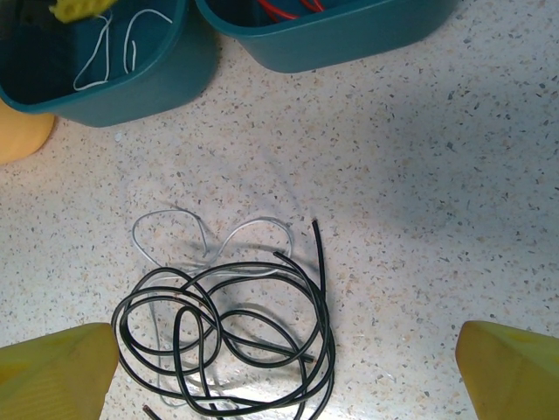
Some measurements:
Query: What distance is the teal bin located at (354, 30) from the camera at? Use centimeters. Just the number.
Result: 18.3
Query: Sideways, where's the teal bin located at (354, 30) compared to the fingertips? Use centimeters.
Result: right 3.8
